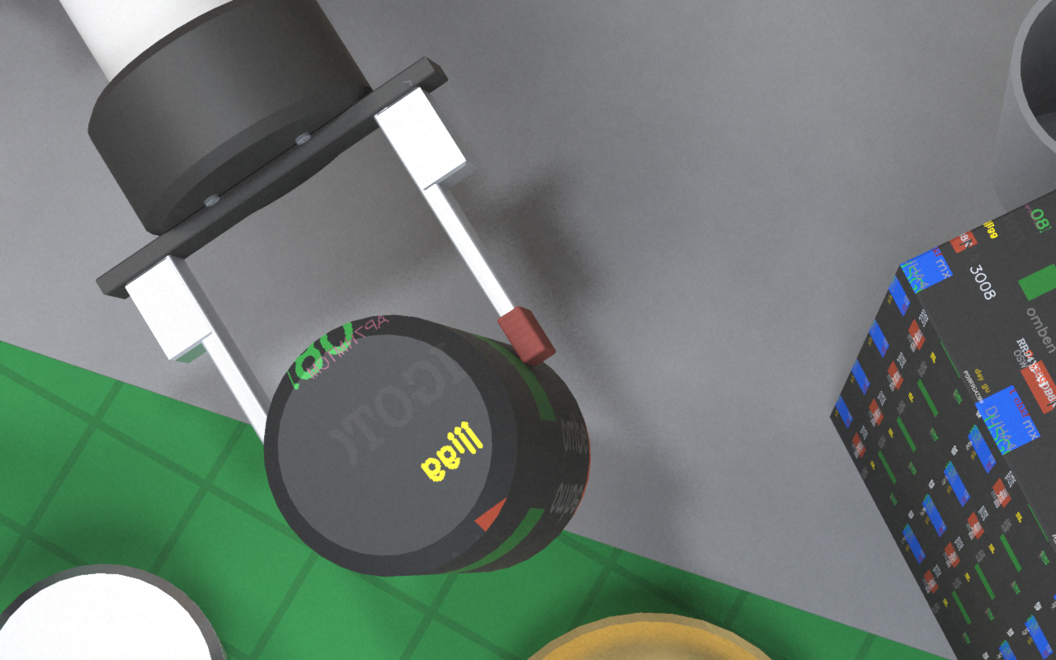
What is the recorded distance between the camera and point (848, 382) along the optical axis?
1.04 meters

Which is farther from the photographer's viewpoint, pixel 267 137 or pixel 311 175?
pixel 311 175

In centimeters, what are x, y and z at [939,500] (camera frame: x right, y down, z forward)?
(13.0, 5.4, 98.8)

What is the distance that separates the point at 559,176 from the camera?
1.12 metres

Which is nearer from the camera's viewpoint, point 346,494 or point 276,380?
point 346,494

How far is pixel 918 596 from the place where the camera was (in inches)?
42.54

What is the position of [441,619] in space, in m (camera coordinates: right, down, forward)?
(-0.030, 0.100, 1.079)

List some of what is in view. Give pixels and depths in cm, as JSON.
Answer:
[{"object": "jar", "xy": [423, 450], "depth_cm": 87.5}]

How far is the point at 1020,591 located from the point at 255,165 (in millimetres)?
264

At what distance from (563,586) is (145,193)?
23.2 cm

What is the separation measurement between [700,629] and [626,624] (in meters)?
0.03

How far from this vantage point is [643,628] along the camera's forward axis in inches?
41.66

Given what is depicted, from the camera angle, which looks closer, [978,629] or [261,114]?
[261,114]

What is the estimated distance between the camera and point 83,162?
1117 mm

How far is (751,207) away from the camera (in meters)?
1.11

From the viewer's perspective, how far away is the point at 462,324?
43.43 inches

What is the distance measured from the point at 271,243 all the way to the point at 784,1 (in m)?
0.21

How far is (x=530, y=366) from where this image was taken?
946mm
